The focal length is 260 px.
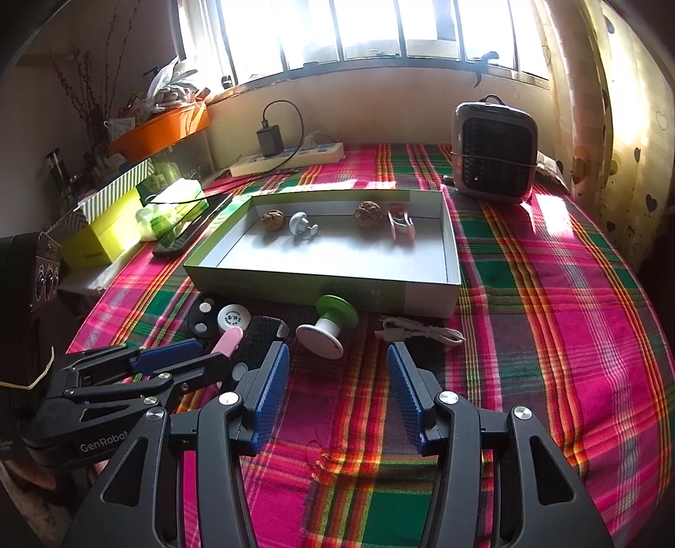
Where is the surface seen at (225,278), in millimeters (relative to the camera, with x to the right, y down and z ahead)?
(-96, -3, 212)

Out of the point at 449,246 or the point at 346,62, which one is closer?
the point at 449,246

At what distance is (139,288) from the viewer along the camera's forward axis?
0.275 metres

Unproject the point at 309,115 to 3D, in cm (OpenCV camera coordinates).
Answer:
(-6.3, -39.7, 52.4)

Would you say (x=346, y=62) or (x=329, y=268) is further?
(x=346, y=62)

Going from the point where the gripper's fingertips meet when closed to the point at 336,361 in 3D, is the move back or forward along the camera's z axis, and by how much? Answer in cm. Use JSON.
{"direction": "forward", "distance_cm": 4.2}

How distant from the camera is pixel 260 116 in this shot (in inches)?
21.03

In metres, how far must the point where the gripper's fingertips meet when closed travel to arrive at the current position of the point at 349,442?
0.056

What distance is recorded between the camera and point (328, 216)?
1.003 ft

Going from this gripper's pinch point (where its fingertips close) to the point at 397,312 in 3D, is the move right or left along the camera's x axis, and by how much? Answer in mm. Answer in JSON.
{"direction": "right", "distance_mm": 44}

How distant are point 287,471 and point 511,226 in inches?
12.64

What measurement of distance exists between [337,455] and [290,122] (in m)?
0.650

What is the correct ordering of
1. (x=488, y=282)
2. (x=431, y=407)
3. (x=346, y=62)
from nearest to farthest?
(x=431, y=407) < (x=488, y=282) < (x=346, y=62)

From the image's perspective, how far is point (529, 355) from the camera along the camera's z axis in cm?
14.3

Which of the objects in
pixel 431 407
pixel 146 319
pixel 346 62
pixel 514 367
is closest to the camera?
pixel 431 407

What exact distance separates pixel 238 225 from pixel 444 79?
1.729ft

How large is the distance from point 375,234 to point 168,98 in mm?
552

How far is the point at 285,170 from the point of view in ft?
1.604

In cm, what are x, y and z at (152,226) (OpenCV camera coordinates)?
(-30.1, -9.3, 34.2)

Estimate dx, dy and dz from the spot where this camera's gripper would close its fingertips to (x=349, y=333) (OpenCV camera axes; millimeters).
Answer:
(9, 1, 57)

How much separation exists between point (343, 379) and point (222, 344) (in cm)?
8.7

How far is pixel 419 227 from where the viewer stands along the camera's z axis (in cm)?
26.5

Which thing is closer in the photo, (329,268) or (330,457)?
(330,457)

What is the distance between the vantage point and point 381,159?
460 mm

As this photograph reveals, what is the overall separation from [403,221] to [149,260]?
1.188 feet

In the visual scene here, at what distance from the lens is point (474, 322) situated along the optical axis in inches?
6.85

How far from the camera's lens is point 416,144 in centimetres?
51.8
